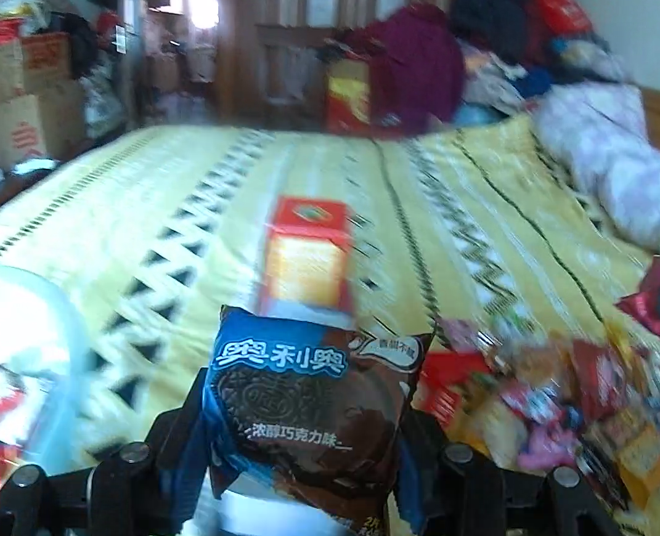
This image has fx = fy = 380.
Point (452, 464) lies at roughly 0.071 m from the camera.
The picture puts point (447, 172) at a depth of 1.031 m.
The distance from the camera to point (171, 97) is 2.038 m.
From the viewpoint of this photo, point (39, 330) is 0.254 m away.
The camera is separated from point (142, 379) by 0.323 m.
